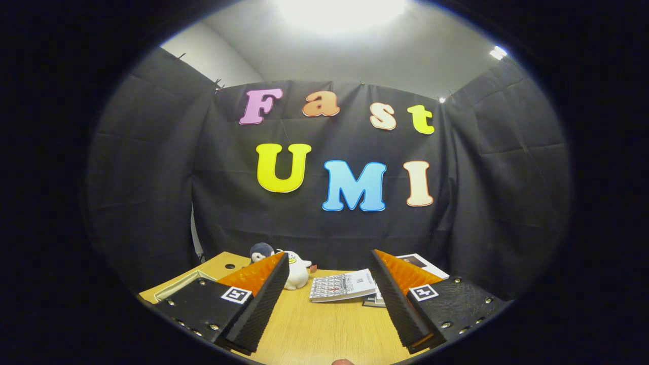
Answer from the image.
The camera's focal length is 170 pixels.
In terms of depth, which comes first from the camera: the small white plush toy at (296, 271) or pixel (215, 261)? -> The small white plush toy at (296, 271).
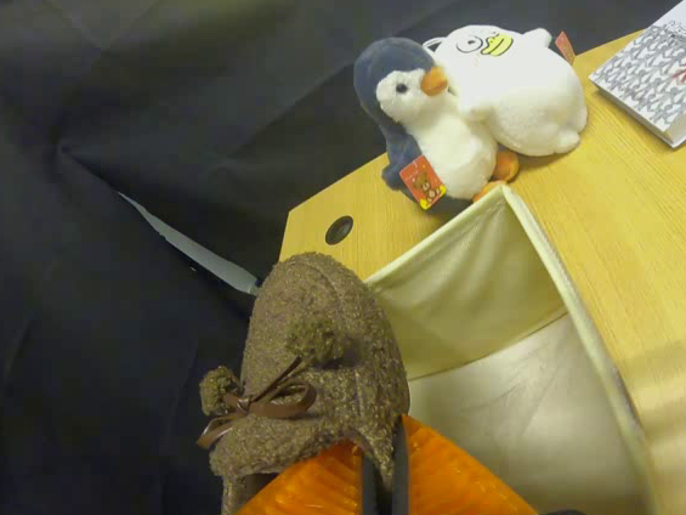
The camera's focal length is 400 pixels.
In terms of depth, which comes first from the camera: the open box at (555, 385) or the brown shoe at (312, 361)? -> The brown shoe.
